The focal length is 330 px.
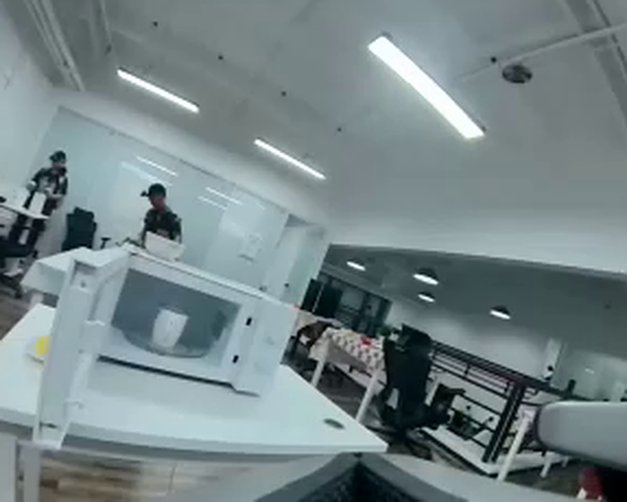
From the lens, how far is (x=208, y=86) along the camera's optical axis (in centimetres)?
542.9

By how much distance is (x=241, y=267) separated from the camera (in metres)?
5.922

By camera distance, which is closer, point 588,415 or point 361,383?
point 588,415

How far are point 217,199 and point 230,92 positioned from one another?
180.5 cm

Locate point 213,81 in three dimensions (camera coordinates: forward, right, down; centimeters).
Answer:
(518.0, -166.7, -278.1)

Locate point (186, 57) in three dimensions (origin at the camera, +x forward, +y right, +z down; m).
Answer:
(4.606, -1.923, -2.908)

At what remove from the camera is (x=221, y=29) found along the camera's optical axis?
3979 millimetres

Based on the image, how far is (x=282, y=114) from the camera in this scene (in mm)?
5419

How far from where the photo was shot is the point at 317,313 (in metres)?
4.607

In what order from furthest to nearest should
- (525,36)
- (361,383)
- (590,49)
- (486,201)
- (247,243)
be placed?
1. (247,243)
2. (361,383)
3. (486,201)
4. (525,36)
5. (590,49)

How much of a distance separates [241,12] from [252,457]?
174.64 inches

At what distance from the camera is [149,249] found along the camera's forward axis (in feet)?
2.497

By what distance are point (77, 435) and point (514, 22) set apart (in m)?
3.395

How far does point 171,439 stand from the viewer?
1.607 feet

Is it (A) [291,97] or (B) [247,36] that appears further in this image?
(A) [291,97]

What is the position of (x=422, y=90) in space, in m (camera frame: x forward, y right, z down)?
(2.356, 0.803, -1.254)

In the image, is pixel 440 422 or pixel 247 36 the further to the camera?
pixel 247 36

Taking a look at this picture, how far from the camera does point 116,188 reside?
503.8 cm

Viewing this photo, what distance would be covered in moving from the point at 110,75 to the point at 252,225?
3.576 meters

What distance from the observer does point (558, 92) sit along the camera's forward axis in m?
2.511

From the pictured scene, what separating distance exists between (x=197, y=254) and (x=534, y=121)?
523.5 cm

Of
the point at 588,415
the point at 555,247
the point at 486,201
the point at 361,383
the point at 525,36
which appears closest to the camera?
the point at 588,415

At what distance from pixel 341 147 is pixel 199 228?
2.899m
